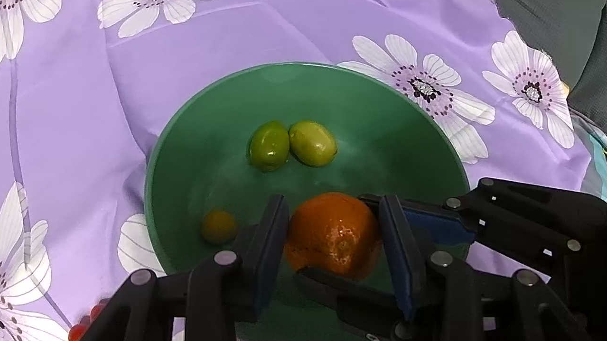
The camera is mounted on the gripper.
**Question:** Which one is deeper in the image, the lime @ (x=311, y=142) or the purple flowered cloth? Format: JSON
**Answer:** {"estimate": "purple flowered cloth"}

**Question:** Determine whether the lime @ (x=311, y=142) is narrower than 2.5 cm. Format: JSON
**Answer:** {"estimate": false}

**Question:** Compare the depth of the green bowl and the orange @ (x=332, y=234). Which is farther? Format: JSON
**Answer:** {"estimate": "green bowl"}

